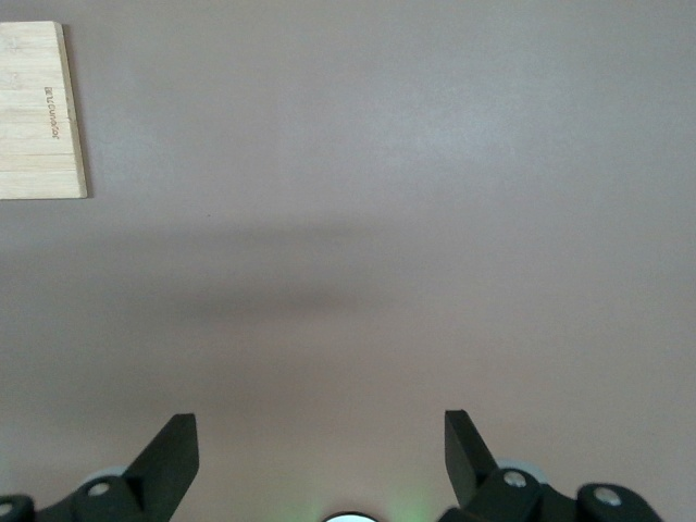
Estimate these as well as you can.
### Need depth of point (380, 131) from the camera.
~57.5 centimeters

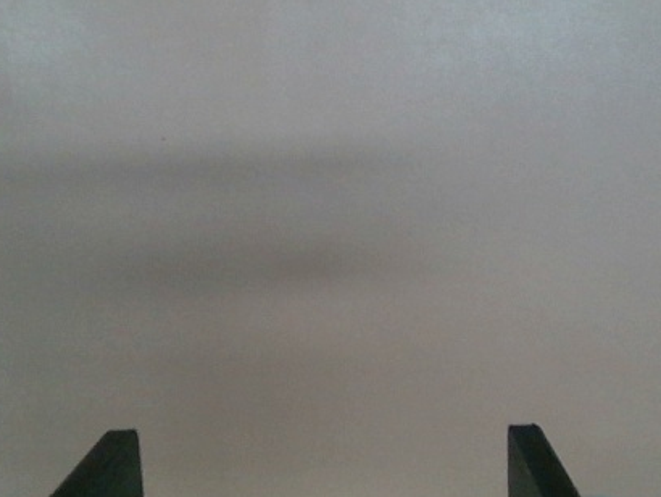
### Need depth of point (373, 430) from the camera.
~68.7 centimeters

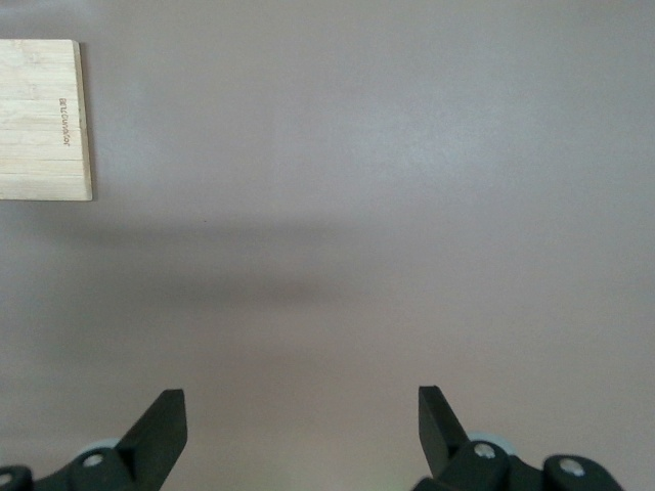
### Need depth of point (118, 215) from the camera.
~63.0 centimeters

